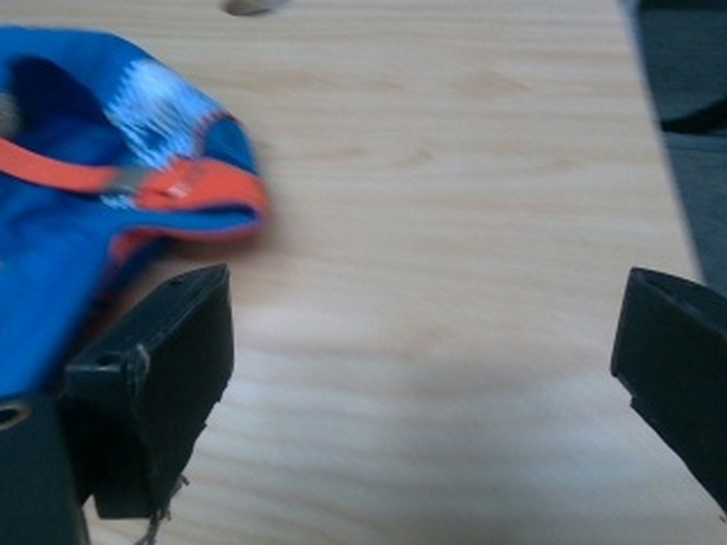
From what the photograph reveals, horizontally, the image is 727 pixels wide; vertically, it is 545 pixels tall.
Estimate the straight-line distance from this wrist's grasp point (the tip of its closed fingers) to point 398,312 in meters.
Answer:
0.07

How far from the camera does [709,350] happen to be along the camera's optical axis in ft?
0.23

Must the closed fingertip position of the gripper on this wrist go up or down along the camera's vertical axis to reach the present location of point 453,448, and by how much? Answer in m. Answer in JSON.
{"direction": "down", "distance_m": 0.046}

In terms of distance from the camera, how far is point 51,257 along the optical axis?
0.656 ft

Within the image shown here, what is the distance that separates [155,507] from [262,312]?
0.388 ft

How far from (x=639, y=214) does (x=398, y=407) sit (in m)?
0.13

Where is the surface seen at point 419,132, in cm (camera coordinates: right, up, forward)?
(2.8, 7.0, 24.6)

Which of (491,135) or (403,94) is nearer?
(491,135)

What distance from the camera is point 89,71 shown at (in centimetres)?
22.4

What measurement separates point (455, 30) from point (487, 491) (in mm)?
275

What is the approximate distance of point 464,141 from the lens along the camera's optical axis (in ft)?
0.78

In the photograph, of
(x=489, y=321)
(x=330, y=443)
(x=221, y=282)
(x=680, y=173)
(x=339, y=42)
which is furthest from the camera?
(x=680, y=173)

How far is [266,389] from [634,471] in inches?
4.50

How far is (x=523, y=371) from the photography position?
16.1cm

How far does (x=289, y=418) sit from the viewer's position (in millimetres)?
157

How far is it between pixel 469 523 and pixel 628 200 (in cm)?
14.8

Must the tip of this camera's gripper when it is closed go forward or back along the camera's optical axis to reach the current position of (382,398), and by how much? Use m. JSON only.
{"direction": "forward", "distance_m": 0.047}

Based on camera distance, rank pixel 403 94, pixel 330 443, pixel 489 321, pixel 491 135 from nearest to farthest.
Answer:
pixel 330 443
pixel 489 321
pixel 491 135
pixel 403 94

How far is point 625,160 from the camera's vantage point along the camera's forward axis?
22.2 centimetres

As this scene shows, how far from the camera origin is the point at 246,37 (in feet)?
1.07

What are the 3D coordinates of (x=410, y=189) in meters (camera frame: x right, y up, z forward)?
(0.021, 0.037, 0.220)

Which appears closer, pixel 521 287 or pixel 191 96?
pixel 521 287

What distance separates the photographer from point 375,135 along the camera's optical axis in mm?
247

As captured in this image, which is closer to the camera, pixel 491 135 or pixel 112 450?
pixel 112 450

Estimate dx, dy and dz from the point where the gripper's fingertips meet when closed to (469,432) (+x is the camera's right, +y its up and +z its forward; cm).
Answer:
(2.1, -4.3, 3.8)

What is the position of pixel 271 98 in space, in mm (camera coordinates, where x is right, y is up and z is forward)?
(-51, 97, 276)

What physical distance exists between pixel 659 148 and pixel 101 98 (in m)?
0.26
